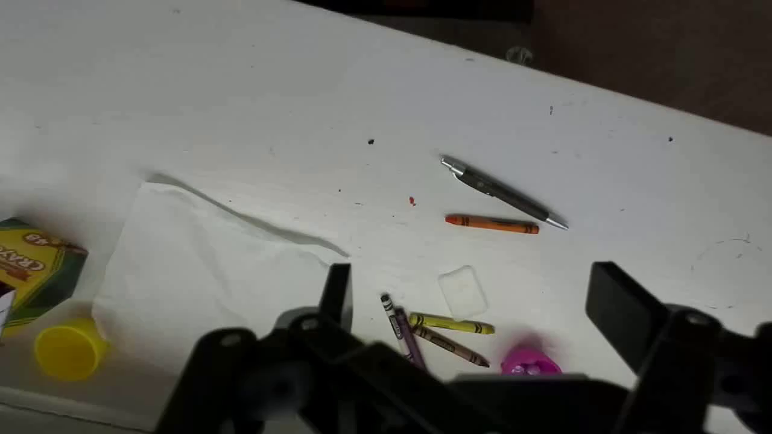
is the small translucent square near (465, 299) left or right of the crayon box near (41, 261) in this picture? Right
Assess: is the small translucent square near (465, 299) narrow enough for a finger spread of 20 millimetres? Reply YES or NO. NO
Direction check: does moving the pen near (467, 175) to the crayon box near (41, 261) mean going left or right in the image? Left
